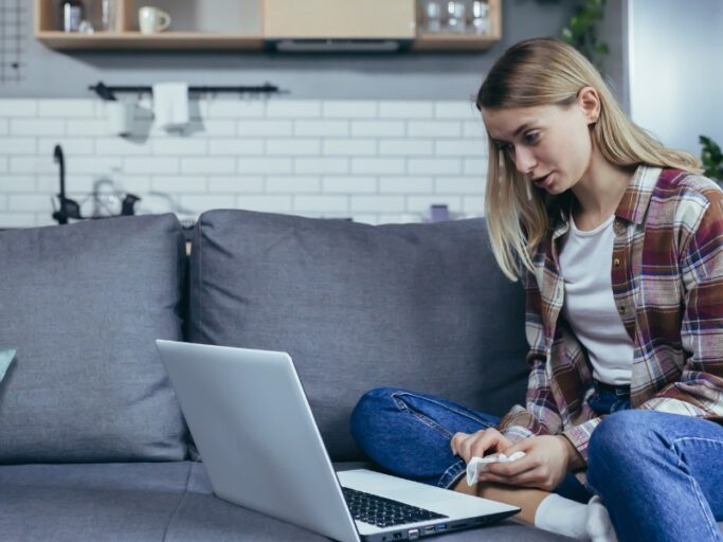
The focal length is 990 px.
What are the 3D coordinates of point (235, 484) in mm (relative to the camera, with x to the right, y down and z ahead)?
(-187, 316, 1469)

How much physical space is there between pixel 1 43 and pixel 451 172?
210 centimetres

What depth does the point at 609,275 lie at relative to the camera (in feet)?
5.44

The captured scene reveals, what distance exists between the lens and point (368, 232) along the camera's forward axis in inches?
75.7

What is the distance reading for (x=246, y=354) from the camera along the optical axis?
124cm

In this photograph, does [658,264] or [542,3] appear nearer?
[658,264]

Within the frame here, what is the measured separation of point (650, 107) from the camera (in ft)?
13.0

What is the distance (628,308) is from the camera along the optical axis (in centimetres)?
159

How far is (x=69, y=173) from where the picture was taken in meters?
4.40

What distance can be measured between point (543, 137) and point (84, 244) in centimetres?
86

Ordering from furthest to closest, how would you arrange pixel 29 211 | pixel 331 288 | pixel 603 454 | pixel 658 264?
pixel 29 211, pixel 331 288, pixel 658 264, pixel 603 454

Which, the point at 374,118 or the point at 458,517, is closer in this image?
the point at 458,517

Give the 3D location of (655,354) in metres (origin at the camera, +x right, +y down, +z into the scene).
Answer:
(0.45, 0.13, 1.55)

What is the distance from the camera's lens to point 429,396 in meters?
1.72

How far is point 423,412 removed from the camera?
1.66 meters

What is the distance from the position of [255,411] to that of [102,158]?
334cm

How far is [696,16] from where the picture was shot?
3.94 m

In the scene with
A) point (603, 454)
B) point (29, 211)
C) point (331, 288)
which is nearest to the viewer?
point (603, 454)

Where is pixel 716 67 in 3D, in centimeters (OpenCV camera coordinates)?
(138, -79, 391)

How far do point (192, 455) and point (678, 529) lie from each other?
3.12 ft

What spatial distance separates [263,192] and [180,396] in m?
2.96

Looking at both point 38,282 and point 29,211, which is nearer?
point 38,282

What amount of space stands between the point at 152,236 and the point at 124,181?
2661 millimetres
